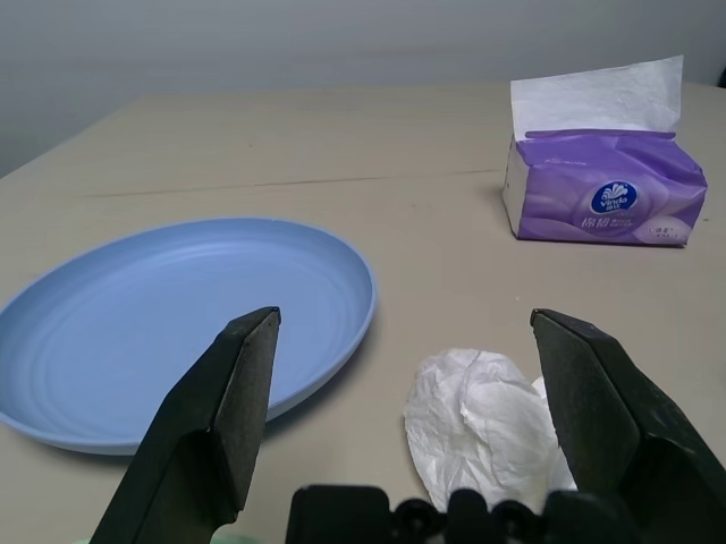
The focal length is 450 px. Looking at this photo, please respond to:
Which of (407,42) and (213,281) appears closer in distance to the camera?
(213,281)

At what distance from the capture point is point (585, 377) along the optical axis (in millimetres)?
92

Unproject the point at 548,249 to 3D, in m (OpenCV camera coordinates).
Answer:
(0.130, -0.018, 0.319)

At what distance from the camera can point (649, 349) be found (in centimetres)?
22.5

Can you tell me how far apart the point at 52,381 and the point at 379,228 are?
0.23m

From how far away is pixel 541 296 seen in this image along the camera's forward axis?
0.27 meters

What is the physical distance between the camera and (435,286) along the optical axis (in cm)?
28.1

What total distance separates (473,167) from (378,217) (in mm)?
167

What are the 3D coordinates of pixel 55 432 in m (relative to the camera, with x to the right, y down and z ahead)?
(-0.127, 0.064, 0.177)

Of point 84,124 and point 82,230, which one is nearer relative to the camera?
point 82,230

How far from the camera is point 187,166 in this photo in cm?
51.4

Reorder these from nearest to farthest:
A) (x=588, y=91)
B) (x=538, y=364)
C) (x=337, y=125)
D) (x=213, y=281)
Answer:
(x=538, y=364)
(x=213, y=281)
(x=588, y=91)
(x=337, y=125)

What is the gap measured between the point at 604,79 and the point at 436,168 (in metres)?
0.19

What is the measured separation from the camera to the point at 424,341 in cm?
23.5

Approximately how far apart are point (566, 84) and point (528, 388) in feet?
0.90

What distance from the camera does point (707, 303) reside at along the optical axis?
0.26 metres

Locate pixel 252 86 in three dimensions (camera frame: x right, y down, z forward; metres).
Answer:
(-0.321, -0.524, 1.227)

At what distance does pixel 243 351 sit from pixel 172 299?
19.1 centimetres

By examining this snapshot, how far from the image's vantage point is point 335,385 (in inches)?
8.17

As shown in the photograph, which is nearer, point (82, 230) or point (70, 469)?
point (70, 469)

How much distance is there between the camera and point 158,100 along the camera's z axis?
0.94m

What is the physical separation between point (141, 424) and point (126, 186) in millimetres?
354

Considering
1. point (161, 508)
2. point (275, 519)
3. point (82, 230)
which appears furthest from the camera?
point (82, 230)
